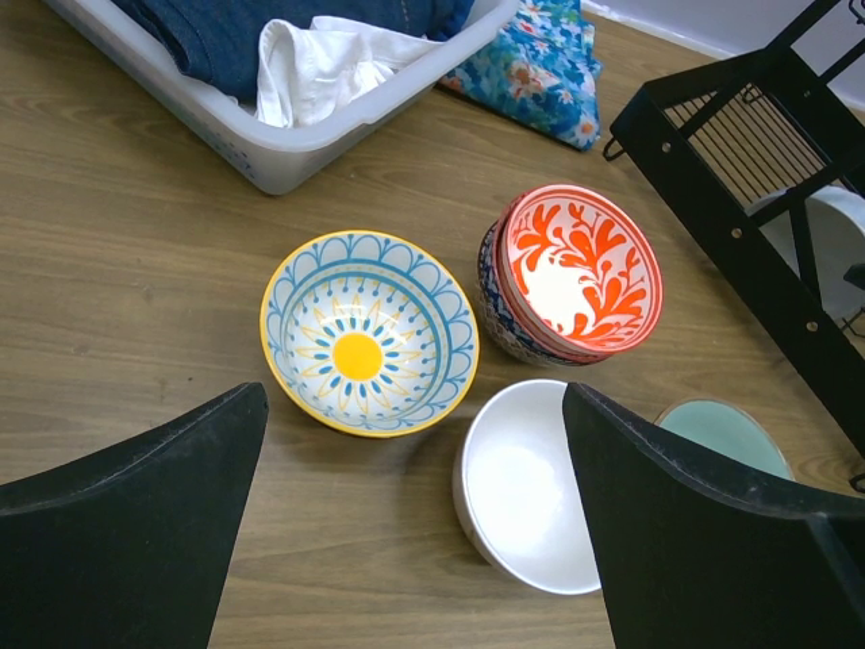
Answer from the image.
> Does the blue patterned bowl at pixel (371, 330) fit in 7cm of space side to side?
Nope.
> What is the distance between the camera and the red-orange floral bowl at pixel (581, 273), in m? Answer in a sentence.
The red-orange floral bowl at pixel (581, 273) lies at roughly 0.375m from the camera.
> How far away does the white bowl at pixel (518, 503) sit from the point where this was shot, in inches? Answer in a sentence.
The camera is separated from the white bowl at pixel (518, 503) by 13.1in.
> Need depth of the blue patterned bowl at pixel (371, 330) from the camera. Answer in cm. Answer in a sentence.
The blue patterned bowl at pixel (371, 330) appears at a camera distance of 33.5cm.
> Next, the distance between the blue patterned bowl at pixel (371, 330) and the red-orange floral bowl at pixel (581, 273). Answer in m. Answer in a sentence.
The blue patterned bowl at pixel (371, 330) and the red-orange floral bowl at pixel (581, 273) sit about 0.155m from each other.
